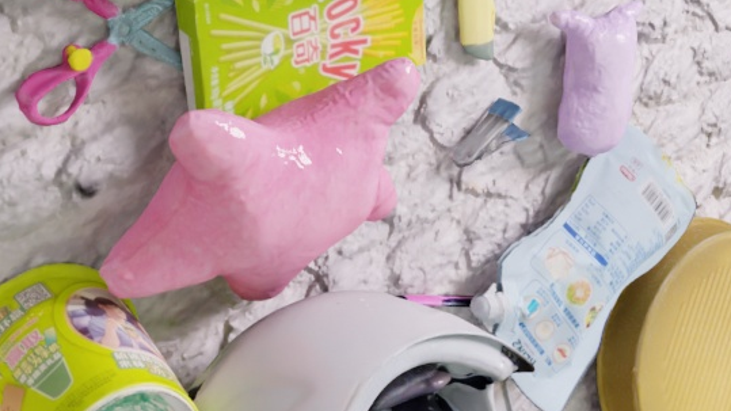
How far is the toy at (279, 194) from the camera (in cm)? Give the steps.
Opposite edges: (99, 273), (397, 198)
Physical span ≈ 17.2 cm
Apparent span = √((397 − 99)² + (273 − 198)²) = 307 px
Focal length ≈ 1240 px
Distance from the camera = focal length × physical span ÷ apparent span = 1240 × 17.2 ÷ 307 = 69.5 cm
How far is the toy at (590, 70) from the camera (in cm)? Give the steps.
Opposite edges: (581, 12), (588, 157)
Physical span ≈ 9.9 cm
Apparent span = √((588 − 581)² + (157 − 12)²) = 145 px
Distance from the camera = focal length × physical span ÷ apparent span = 1240 × 9.9 ÷ 145 = 84.7 cm
